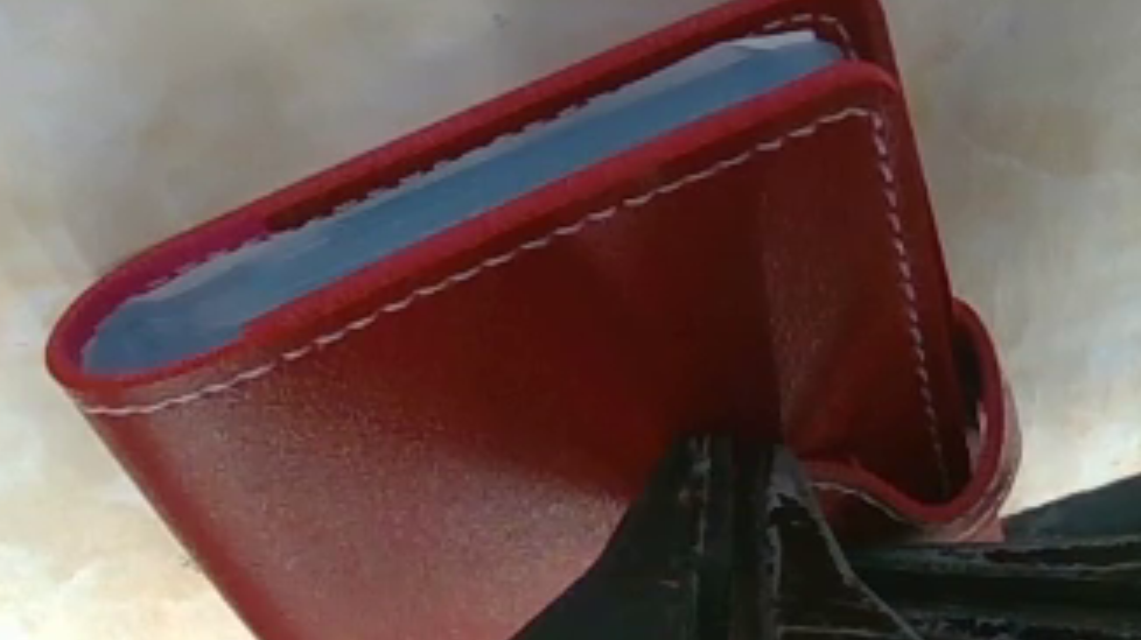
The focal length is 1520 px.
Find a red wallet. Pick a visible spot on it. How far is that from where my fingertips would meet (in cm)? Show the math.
Where the fingertips would meet: pixel (725, 487), depth ≈ 14.9 cm
Red wallet: pixel (386, 431), depth ≈ 12.7 cm
Forward = object depth − fingertip depth = 12.7 − 14.9 = -2.2 cm
Right of the fingertips ≈ -2.8 cm
Down from the fingertips ≈ -0.7 cm
Straight-line distance = √(forward² + right² + down²) = √((-2.2)² + (-2.8)² + (-0.7)²) = 3.6 cm
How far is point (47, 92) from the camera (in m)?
0.121
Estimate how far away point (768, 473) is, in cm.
13.2
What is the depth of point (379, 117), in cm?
13.2
